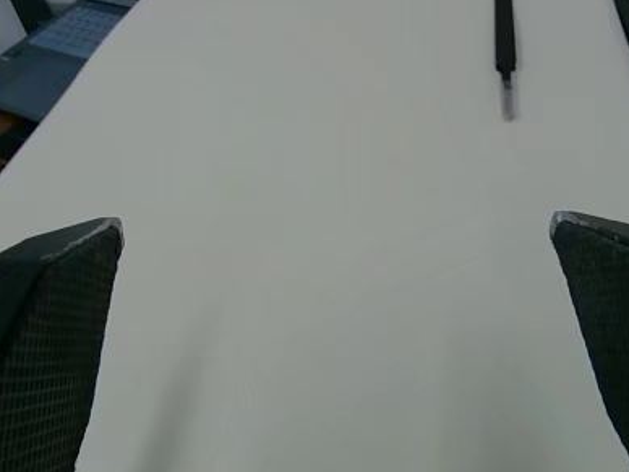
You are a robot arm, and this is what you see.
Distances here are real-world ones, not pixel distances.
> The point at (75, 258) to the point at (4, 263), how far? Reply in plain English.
Measured in 3D, the distance from the point at (75, 258) to the point at (4, 263) is 0.4 inches.
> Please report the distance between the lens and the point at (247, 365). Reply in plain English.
The camera is separated from the point at (247, 365) by 7.6 inches.
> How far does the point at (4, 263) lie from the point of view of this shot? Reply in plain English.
The distance between the camera and the point at (4, 263) comes out to 3.0 inches.
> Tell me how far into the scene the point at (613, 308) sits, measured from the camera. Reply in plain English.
The point at (613, 308) sits 3.5 inches from the camera.
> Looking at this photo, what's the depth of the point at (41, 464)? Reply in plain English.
The distance from the camera to the point at (41, 464) is 2.8 inches.
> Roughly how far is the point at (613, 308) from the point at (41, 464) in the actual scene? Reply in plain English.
The point at (41, 464) lies at a distance from the point at (613, 308) of about 2.9 inches.
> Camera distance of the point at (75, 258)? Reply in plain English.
The photo places the point at (75, 258) at a depth of 3.3 inches.
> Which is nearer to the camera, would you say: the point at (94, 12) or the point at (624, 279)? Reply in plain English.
In the depth comparison of the point at (94, 12) and the point at (624, 279), the closer one is the point at (624, 279).
